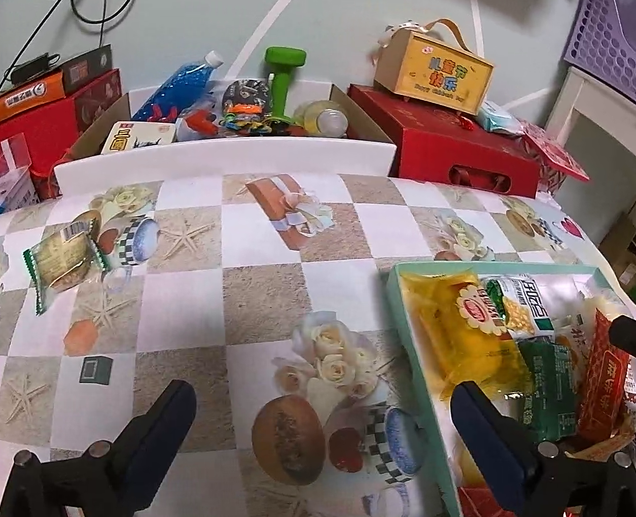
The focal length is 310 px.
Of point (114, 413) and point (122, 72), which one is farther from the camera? point (122, 72)
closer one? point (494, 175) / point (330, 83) point (494, 175)
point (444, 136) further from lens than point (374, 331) yes
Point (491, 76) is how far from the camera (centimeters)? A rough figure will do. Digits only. 47
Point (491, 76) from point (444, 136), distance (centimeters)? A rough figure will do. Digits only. 25
